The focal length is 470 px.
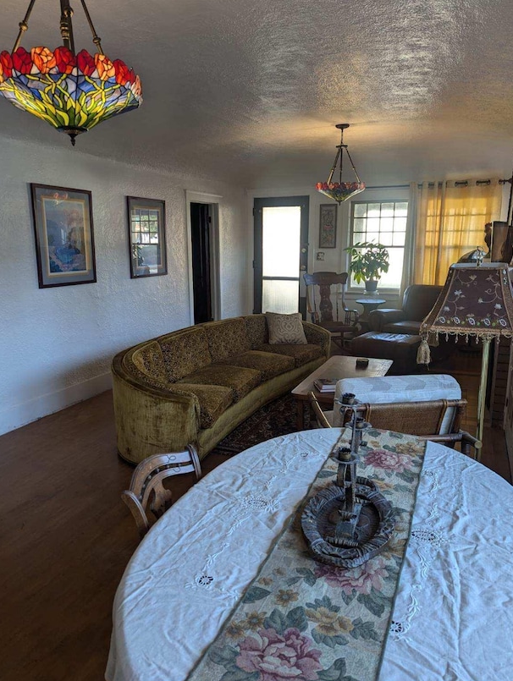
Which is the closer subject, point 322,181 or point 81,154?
point 81,154

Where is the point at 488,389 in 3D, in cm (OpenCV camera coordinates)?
(204, 43, 417)

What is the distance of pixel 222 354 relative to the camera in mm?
4622

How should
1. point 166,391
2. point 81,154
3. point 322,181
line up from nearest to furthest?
point 166,391, point 81,154, point 322,181

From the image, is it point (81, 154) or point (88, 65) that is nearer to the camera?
point (88, 65)

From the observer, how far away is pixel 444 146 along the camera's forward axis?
15.8 ft

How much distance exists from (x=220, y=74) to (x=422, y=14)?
1.14m

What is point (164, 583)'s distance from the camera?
110 centimetres

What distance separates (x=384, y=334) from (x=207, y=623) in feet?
16.4

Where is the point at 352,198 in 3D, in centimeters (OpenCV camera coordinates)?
(147, -218, 727)

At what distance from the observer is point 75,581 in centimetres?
214

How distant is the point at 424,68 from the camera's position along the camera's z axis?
2.66m

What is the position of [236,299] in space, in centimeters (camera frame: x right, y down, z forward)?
(-33, -67, 776)

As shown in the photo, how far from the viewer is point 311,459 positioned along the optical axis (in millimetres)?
1715

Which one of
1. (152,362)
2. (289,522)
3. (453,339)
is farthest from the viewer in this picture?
(453,339)

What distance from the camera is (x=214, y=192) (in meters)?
6.78

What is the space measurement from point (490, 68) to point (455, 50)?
1.23 feet

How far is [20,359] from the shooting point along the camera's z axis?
12.9ft

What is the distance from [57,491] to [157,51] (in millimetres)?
2570

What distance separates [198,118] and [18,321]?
2.18 m

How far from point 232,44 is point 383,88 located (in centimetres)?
117

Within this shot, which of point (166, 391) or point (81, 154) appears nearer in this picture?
point (166, 391)

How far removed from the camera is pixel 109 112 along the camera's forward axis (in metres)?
1.56
